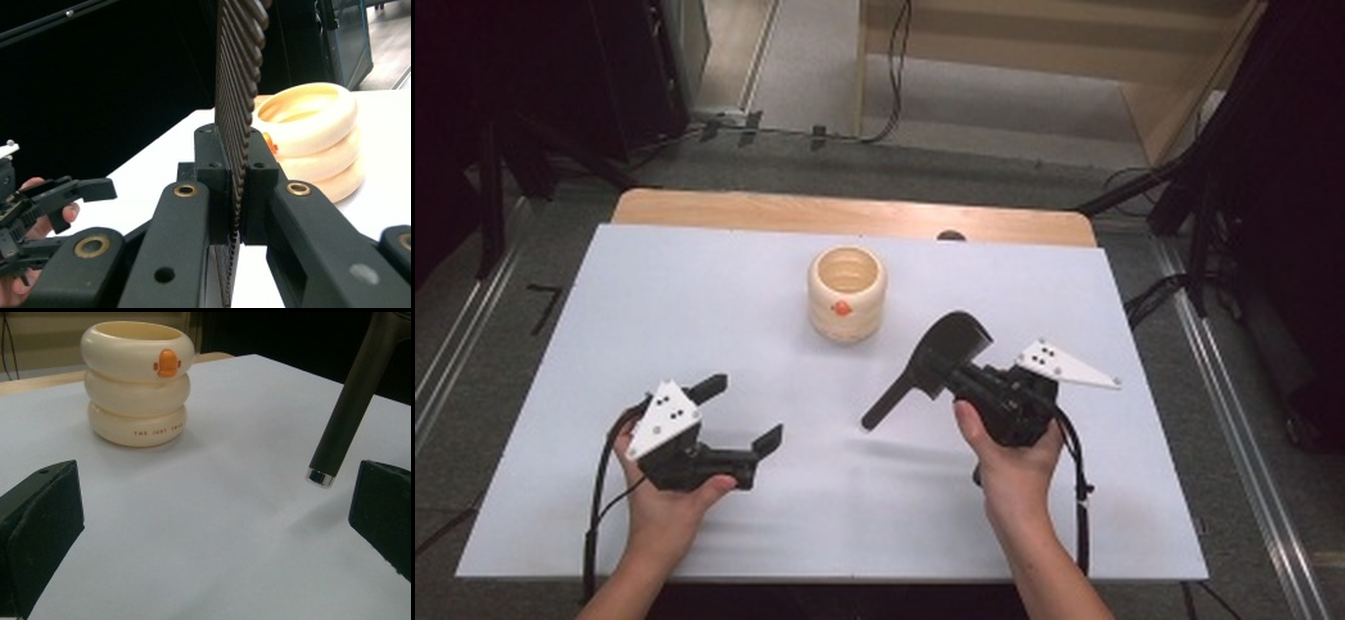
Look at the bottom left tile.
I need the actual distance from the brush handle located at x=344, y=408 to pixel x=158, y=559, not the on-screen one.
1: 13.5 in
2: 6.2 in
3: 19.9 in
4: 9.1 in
2
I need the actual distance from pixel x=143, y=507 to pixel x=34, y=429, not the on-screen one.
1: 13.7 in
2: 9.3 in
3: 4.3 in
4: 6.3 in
4
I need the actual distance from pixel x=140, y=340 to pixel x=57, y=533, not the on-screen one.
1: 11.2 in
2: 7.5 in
2
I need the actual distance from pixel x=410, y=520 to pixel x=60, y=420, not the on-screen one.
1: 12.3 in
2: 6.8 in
1
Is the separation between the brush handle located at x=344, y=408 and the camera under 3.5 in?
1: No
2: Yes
1
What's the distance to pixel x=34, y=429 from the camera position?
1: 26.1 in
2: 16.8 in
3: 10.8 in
3
